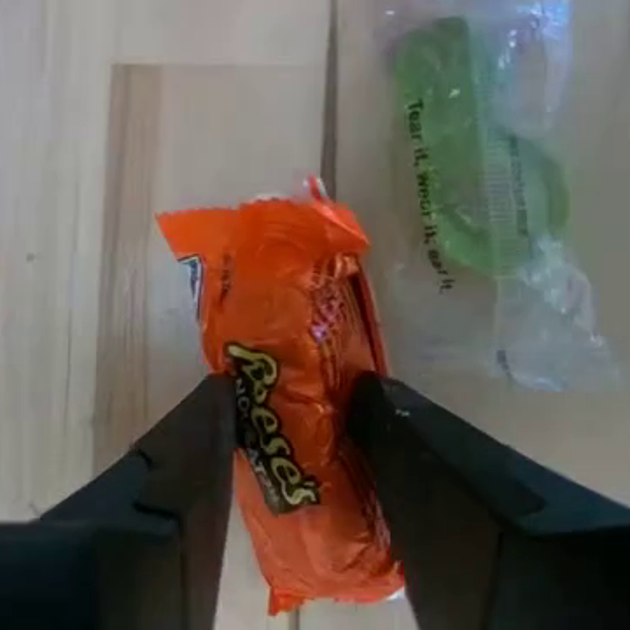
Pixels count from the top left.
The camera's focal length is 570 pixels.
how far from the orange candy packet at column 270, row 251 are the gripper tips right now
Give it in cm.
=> 3.3 cm.
